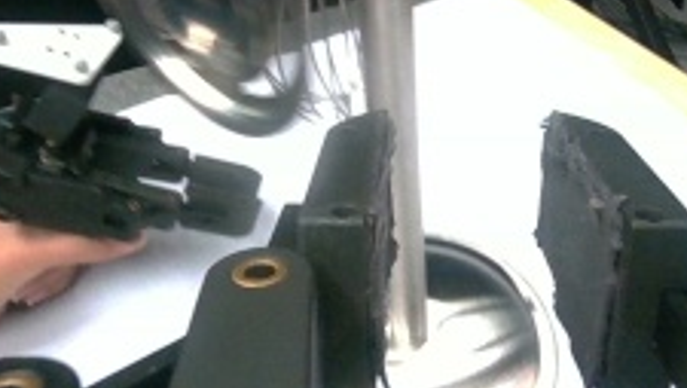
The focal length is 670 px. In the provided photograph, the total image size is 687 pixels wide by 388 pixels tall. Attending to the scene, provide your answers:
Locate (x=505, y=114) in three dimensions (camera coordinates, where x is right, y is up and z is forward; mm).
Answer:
(118, 58, 470)

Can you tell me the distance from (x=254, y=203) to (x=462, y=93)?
0.200m

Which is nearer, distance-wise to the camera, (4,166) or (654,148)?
(4,166)

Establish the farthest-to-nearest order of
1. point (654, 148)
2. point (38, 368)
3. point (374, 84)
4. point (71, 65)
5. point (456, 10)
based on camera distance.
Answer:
point (456, 10), point (654, 148), point (71, 65), point (374, 84), point (38, 368)

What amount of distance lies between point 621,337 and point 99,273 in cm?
38.1

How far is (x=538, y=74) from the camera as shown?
1.629ft

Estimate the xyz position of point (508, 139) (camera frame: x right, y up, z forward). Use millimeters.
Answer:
(115, 39, 454)

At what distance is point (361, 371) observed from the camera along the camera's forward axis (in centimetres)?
7.9

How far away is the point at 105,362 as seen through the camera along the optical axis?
1.217 ft

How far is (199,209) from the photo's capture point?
0.362m

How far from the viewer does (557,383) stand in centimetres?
33.0

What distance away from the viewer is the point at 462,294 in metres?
0.368

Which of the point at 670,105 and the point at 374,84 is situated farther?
the point at 670,105

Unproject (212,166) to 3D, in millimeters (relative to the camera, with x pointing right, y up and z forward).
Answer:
(-72, 16, 380)

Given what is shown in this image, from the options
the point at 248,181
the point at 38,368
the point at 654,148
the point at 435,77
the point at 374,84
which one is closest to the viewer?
the point at 38,368

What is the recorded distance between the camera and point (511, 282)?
0.369 metres

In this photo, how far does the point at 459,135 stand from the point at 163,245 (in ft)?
0.682

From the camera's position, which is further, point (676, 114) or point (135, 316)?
point (676, 114)

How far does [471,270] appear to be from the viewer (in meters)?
0.377

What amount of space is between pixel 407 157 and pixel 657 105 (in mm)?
296

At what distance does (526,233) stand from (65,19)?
1.105 meters

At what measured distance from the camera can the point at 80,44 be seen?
1.066 feet

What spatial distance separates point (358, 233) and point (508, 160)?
0.384 m
